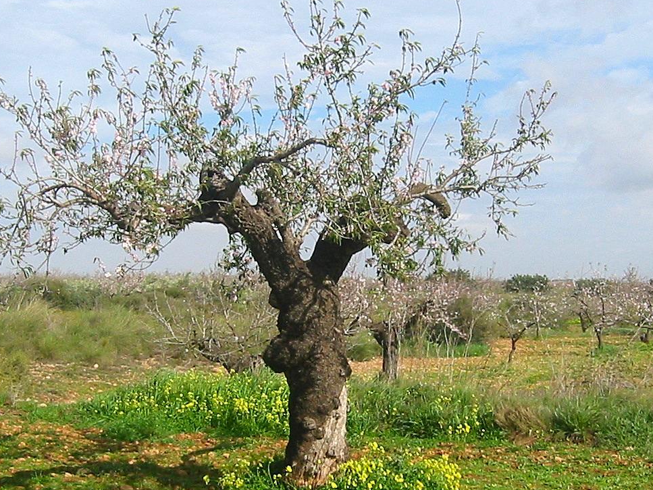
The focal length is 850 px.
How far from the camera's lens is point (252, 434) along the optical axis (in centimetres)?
1009

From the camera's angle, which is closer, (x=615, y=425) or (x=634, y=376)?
(x=615, y=425)

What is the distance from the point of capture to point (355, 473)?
7122mm

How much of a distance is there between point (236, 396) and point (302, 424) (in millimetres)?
3595

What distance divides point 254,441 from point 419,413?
2.15 meters

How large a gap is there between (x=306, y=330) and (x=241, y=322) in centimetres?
932

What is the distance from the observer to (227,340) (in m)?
13.7

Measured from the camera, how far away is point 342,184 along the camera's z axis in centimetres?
677

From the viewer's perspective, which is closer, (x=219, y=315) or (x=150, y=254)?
(x=150, y=254)

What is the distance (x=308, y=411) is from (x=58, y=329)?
1785cm

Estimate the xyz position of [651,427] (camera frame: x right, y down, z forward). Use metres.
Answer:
(3.76, 2.11, 9.84)

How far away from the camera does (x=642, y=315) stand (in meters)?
15.9

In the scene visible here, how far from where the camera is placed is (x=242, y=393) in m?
10.9

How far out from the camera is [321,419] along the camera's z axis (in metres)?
7.31

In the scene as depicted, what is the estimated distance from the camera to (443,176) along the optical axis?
294 inches

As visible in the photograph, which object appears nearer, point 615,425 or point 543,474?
point 543,474

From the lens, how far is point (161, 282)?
30.1m

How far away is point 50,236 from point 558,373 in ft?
29.3

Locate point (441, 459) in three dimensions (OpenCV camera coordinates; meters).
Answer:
(1.12, 2.09, 8.25)

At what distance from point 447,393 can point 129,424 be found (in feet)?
13.3

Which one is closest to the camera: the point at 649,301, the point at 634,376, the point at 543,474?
the point at 543,474

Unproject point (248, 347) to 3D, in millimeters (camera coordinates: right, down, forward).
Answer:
(-1225, 1607, 13316)

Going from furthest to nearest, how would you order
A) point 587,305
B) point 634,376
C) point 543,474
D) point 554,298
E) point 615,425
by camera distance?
point 554,298
point 587,305
point 634,376
point 615,425
point 543,474
